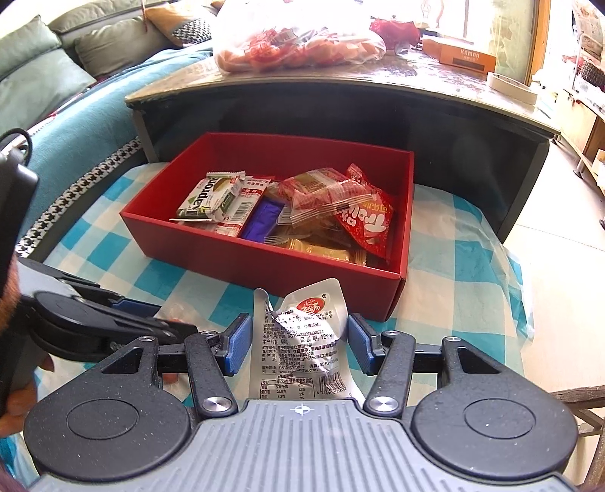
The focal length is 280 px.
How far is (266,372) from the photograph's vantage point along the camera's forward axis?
12.8cm

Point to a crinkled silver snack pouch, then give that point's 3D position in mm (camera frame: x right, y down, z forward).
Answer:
[303, 340], at (1, 40, 128)

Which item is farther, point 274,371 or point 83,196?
point 83,196

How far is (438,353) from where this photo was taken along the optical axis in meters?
0.085

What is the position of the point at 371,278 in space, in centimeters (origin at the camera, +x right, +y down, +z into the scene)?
(5.0, 1.6, 19.6)

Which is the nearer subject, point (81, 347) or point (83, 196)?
point (81, 347)

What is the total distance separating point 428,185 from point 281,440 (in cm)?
38.7

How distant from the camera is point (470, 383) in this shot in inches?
2.27

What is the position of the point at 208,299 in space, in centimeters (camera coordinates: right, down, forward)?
(-9.0, 4.3, 26.6)

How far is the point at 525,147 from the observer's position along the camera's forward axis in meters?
0.257

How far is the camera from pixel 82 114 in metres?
0.341

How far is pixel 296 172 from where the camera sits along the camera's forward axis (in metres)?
0.366

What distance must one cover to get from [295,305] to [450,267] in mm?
201

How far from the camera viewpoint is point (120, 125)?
39.6 centimetres

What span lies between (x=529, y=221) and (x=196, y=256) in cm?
93.1

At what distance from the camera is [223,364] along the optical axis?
0.287 feet

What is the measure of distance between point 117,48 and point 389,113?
124.6 cm

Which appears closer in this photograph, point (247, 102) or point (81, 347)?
point (81, 347)
